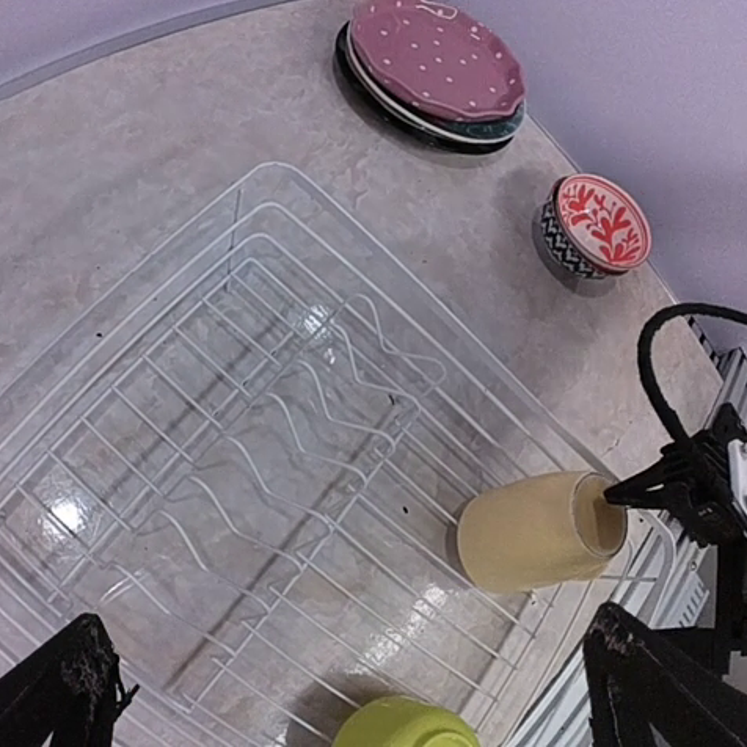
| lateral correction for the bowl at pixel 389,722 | Right |
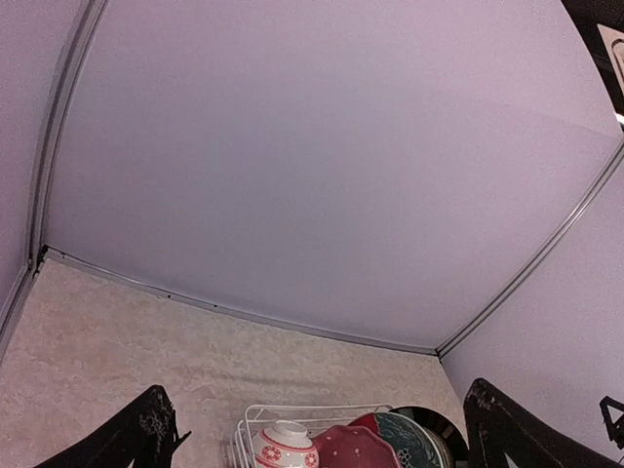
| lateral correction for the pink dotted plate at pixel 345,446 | Right |
